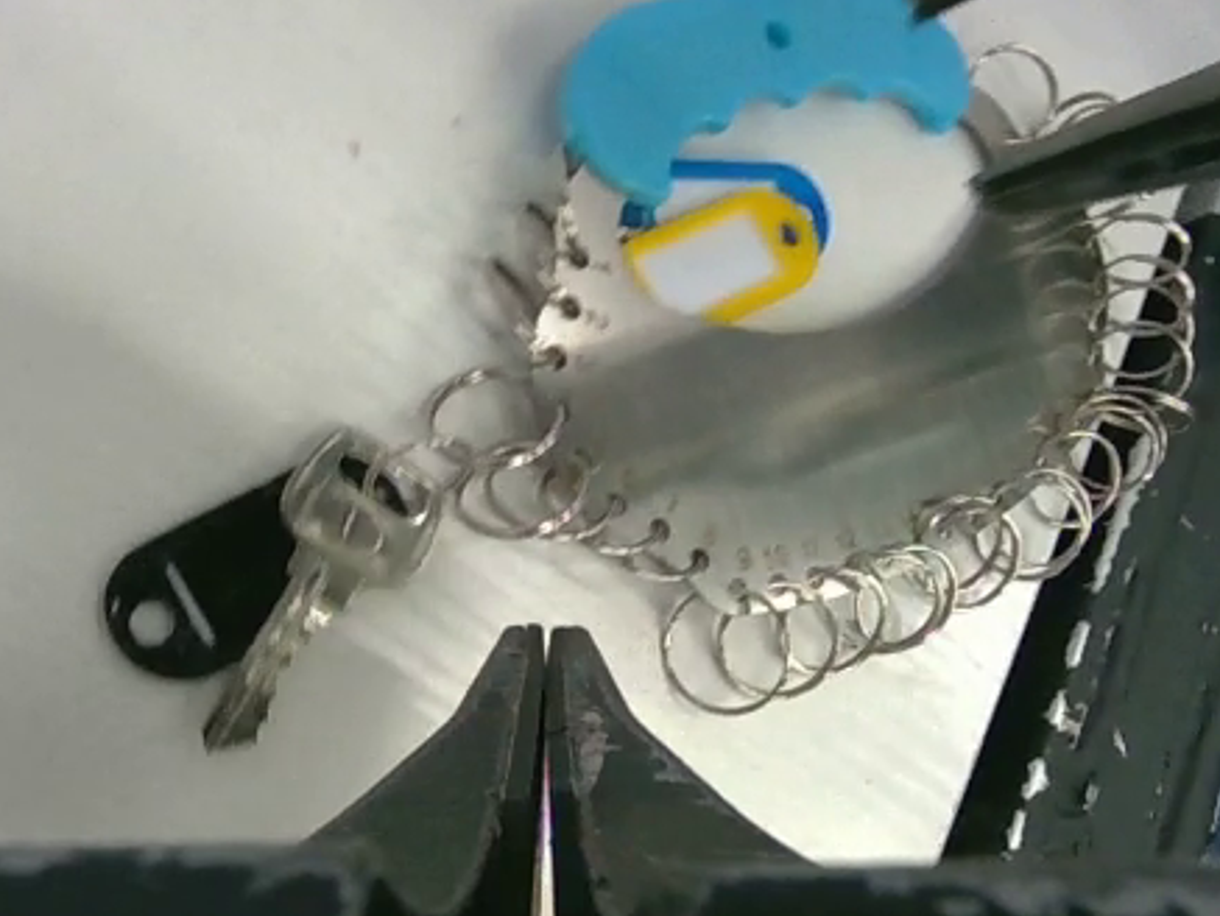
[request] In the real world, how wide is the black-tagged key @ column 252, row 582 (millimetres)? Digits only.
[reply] 28
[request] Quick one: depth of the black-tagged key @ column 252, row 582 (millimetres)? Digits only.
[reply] 163
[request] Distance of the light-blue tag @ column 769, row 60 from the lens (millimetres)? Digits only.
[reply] 217
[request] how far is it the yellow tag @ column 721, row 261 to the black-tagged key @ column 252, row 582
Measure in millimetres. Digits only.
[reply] 107
